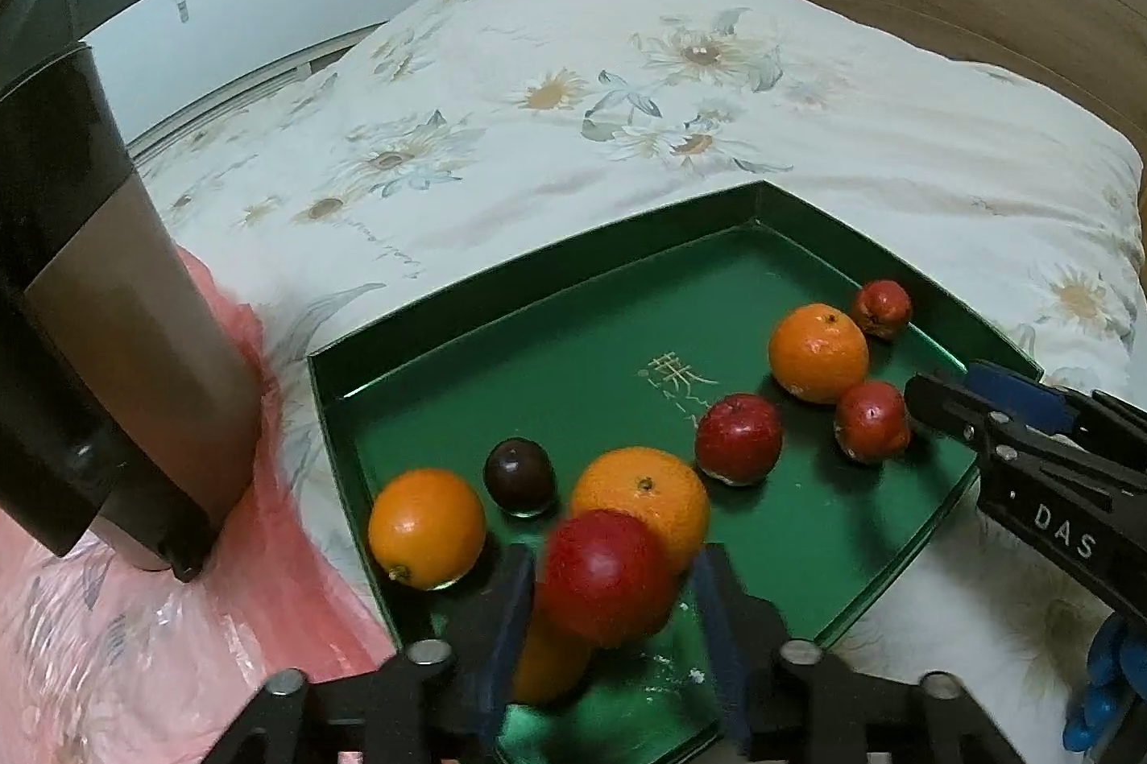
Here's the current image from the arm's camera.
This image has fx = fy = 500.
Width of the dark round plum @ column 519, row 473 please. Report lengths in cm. 2.6cm
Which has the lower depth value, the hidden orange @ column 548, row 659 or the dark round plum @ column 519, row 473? The hidden orange
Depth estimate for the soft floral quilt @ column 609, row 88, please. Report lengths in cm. 44.5cm
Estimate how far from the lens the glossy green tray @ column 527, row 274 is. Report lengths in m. 0.247m
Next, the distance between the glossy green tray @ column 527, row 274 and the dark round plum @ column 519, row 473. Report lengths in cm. 12.5cm
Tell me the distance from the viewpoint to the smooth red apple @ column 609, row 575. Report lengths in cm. 10.2cm
